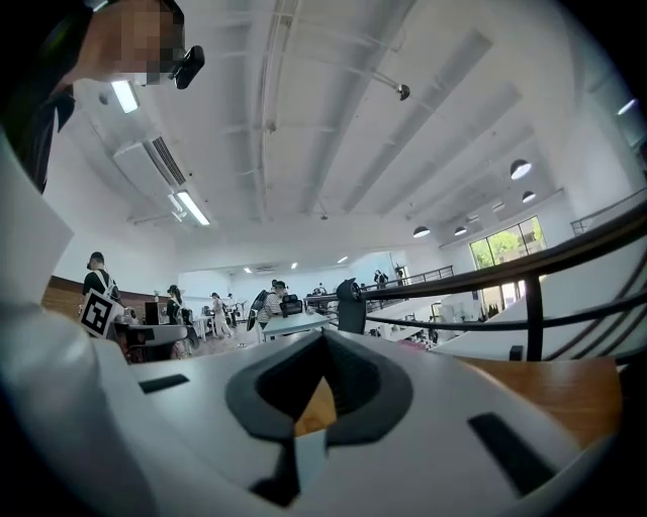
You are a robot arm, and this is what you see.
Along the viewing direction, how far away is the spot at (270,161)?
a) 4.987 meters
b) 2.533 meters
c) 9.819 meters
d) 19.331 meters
b
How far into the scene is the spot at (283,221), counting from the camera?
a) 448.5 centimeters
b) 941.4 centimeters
a
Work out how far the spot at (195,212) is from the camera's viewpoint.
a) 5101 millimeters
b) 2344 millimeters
b
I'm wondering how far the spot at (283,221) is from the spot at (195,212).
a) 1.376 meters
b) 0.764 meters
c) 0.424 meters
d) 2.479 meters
d
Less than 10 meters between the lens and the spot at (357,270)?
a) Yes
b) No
a
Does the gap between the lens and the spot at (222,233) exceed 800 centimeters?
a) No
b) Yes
a
